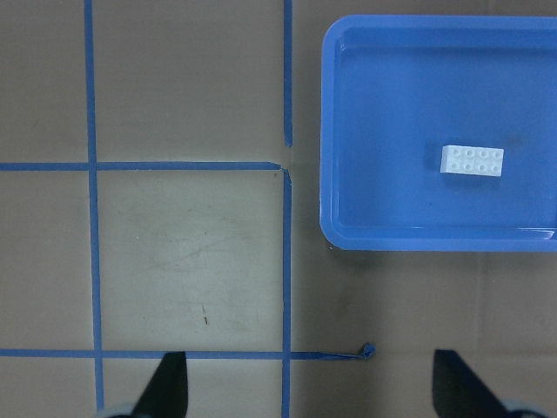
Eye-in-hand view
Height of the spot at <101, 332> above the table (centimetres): 0.0
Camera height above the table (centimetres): 49.9
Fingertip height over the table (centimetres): 34.3
